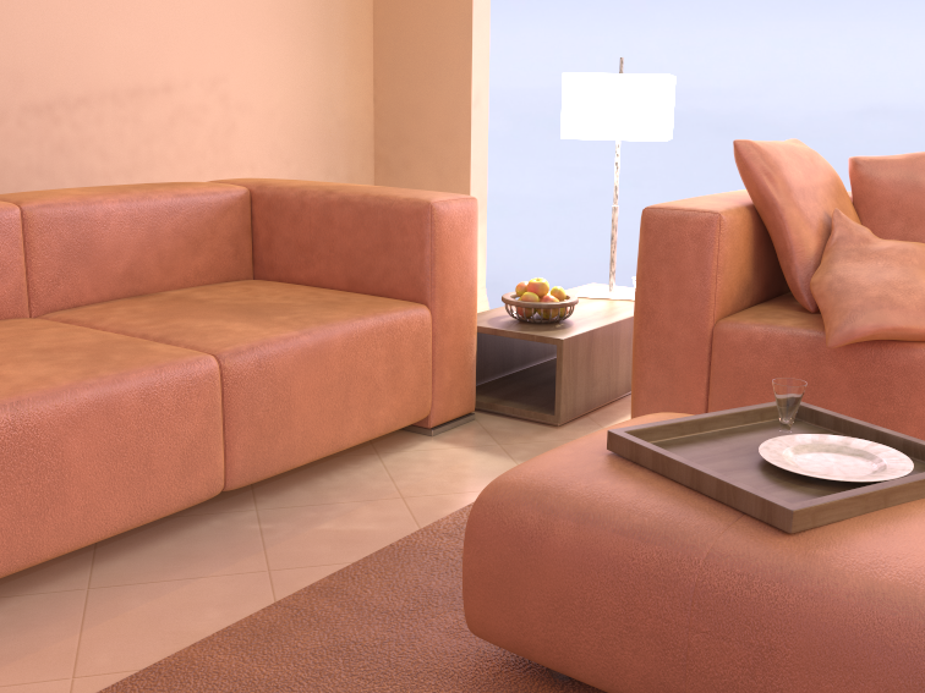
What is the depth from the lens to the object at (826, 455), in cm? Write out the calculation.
Edges: (758, 448), (913, 467)
Actual size across the line of sight ≈ 25.3 cm
Size in pixels = sqrt((913 - 758)^2 + (467 - 448)^2) = 156 px
Focal length ≈ 1090 px
Distance = focal length * actual size / size in pixels = 1090 * 25.3 / 156 = 176.8 cm
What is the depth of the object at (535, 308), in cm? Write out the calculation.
Edges: (502, 299), (577, 304)
Actual size across the line of sight ≈ 23.1 cm
Size in pixels = sqrt((577 - 502)^2 + (304 - 299)^2) = 75 px
Distance = focal length * actual size / size in pixels = 1090 * 23.1 / 75 = 335.7 cm
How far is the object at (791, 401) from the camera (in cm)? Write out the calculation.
Edges: (803, 379), (786, 431)
Actual size across the line of sight ≈ 9.8 cm
Size in pixels = sqrt((803 - 786)^2 + (431 - 379)^2) = 55 px
Distance = focal length * actual size / size in pixels = 1090 * 9.8 / 55 = 194.2 cm
